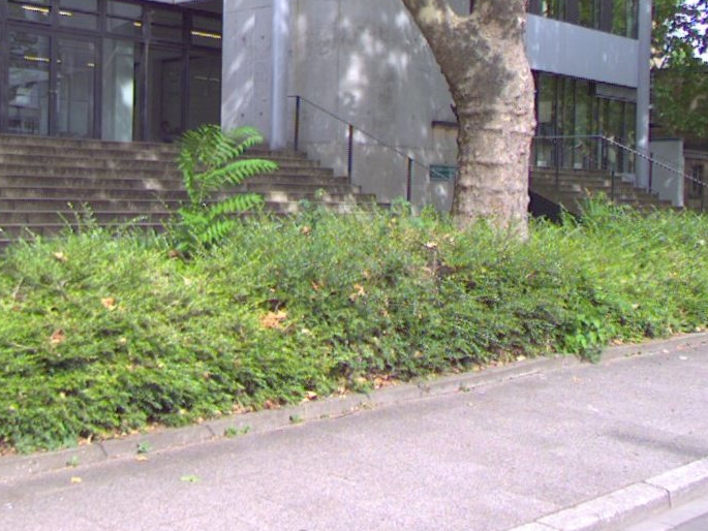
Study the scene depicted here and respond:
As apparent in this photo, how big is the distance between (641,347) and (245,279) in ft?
15.6

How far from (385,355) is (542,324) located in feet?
7.22

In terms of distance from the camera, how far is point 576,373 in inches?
338

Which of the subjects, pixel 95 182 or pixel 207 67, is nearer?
pixel 95 182

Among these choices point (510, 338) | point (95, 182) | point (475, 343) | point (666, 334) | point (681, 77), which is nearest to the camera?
point (475, 343)

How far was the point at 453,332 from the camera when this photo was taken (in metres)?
8.02

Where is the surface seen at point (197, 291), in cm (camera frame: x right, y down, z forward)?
(-98, 16, 644)

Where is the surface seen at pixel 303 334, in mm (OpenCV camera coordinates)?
(-345, 437, 6853)

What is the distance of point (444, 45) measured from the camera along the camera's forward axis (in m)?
9.68

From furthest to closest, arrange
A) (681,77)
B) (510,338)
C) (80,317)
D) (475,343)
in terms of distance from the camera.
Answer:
(681,77)
(510,338)
(475,343)
(80,317)

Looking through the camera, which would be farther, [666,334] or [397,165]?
[397,165]

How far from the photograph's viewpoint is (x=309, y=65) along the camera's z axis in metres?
20.1

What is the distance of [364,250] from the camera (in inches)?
304

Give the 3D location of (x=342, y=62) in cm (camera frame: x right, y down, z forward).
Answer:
(-24, -378, 2000)

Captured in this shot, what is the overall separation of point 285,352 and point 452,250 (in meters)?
2.03

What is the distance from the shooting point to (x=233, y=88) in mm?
21188

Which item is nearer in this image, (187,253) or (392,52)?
(187,253)

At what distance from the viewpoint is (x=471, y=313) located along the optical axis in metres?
8.02

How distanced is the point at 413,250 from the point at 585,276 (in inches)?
70.9

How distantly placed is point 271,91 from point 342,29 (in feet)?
6.04

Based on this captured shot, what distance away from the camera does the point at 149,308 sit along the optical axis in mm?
5879

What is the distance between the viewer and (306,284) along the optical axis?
279 inches

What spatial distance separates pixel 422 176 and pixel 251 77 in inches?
155
